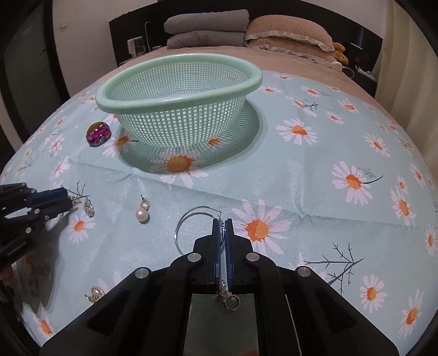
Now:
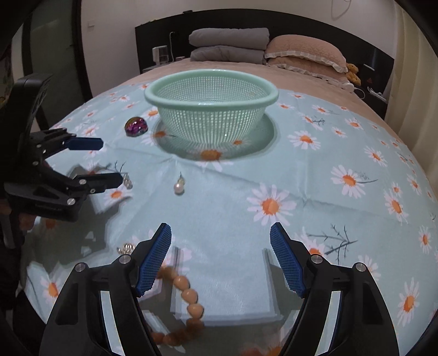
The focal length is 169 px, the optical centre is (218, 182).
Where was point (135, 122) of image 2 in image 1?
[95, 129]
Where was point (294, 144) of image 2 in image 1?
[285, 137]
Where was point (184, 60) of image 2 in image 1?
[161, 49]
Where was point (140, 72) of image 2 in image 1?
[117, 66]
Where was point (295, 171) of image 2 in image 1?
[288, 176]
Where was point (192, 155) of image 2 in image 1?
[157, 166]
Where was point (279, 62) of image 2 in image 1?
[261, 42]
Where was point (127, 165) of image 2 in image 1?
[88, 185]
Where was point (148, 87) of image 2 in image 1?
[101, 88]
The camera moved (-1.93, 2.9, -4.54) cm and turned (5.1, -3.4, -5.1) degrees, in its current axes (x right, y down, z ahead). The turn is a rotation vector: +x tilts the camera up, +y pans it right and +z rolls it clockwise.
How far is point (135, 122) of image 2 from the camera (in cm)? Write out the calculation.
Match in image 1: (95, 129)
Lens distortion: too large to triangulate
Estimated depth ≈ 25.8 cm
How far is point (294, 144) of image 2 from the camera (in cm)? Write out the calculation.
Match in image 1: (285, 137)
Lens distortion: too large to triangulate
Estimated depth ≈ 24.0 cm
